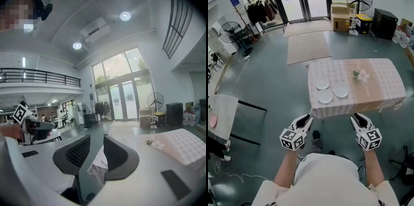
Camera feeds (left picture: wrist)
### Which is farther from the spot the photo was taken from, point (104, 159) or point (48, 83)?
Point (48, 83)

### I want to know how far point (150, 117) is from the camera. Measure in metres.
2.29 m

### From where this photo was taken, how far away is point (51, 97)? Measure in metres.
3.68 m

### What is the depth value of point (143, 127)? Measure in metres.
2.30 m

### Can you tell how much farther the camera is from point (102, 106) than from point (143, 111)? Measure in metres.
0.91 m

### distance from point (150, 117) to point (51, 97)? Measure in metres.
6.27 m

### What is the true 3D distance from point (102, 106) to point (143, 127)? Measure in metres.
2.41 m

